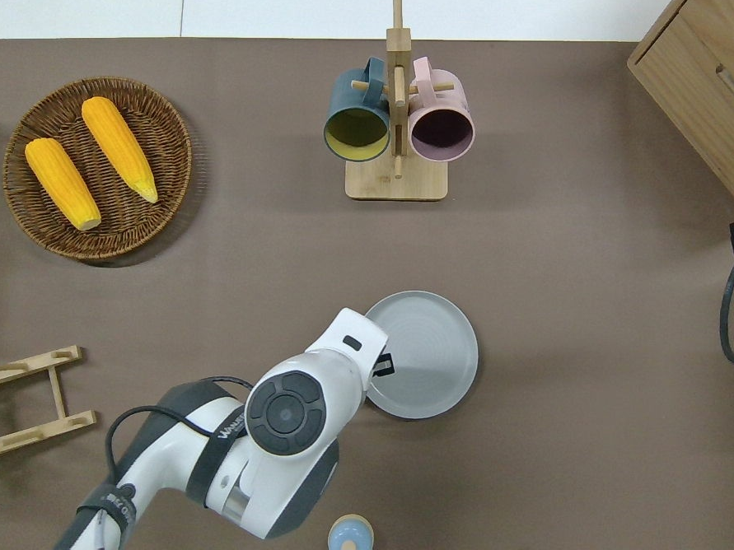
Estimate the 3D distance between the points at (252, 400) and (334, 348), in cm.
14.6
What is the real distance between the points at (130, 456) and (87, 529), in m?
0.07
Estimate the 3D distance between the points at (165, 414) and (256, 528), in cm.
13.3
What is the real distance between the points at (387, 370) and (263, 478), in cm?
27.1
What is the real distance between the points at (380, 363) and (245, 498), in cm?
26.8
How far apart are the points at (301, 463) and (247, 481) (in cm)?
5.3
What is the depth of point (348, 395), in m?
0.55
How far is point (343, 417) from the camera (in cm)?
53.6
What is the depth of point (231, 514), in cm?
51.9
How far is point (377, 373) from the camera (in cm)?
75.7
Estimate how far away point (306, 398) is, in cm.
49.0
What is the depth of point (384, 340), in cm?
64.1
